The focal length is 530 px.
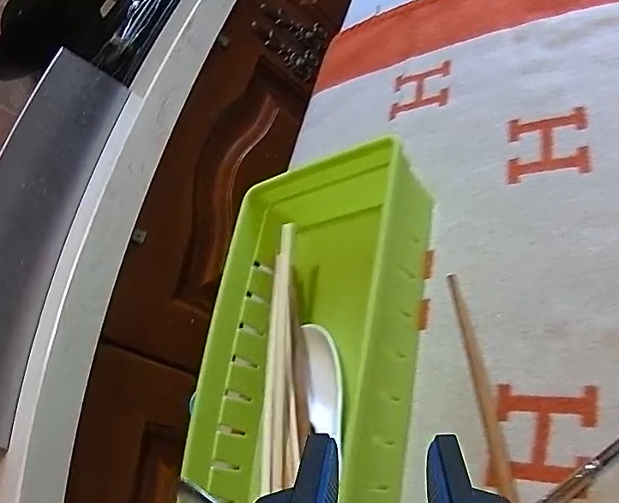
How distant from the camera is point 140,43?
0.582 metres

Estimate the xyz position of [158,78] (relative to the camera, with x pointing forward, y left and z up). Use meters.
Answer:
(0.455, 0.142, 0.161)

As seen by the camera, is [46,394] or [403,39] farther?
[403,39]

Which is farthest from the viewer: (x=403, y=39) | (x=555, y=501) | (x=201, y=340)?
(x=201, y=340)

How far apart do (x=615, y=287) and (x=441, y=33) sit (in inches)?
9.53

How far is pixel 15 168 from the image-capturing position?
15.82 inches

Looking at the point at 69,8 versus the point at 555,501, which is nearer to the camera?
the point at 555,501

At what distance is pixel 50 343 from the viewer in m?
0.353

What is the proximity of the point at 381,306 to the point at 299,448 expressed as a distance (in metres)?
0.087

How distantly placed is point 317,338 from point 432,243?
8.1cm

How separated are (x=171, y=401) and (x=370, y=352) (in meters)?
0.282

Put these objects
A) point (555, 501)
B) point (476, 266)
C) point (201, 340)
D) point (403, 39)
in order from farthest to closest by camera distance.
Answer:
point (201, 340), point (403, 39), point (476, 266), point (555, 501)

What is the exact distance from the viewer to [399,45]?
385 millimetres

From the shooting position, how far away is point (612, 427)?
6.72 inches

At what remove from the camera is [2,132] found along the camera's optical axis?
2.784 feet

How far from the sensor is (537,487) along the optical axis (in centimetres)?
18.0

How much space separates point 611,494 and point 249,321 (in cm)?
22.2

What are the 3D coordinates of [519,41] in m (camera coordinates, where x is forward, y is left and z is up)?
(0.300, -0.129, 0.139)

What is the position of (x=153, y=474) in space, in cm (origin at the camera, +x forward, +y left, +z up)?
(41.6, 14.1, -18.8)

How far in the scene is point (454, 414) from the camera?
0.222m

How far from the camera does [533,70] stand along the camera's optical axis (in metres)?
0.281

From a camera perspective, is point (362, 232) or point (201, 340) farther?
point (201, 340)

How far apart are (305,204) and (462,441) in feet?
0.587
